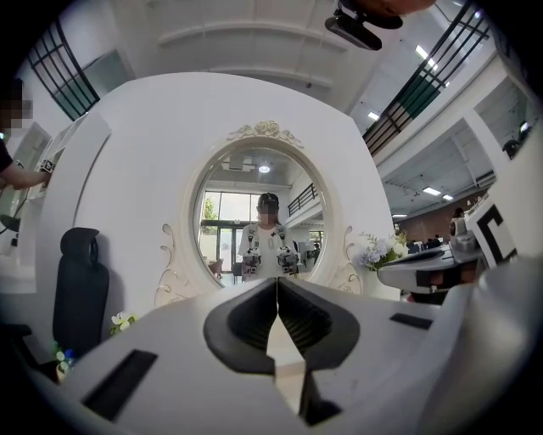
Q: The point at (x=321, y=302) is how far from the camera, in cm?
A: approx. 6.5 centimetres
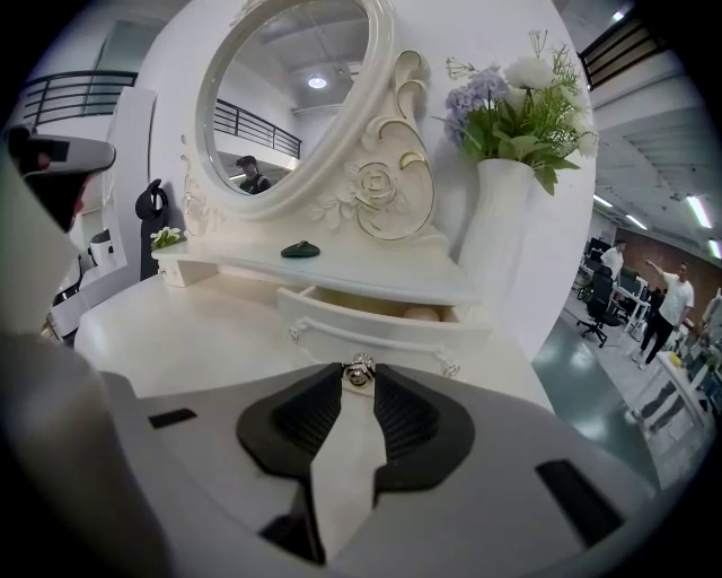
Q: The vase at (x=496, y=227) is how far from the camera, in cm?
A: approx. 17.6 centimetres
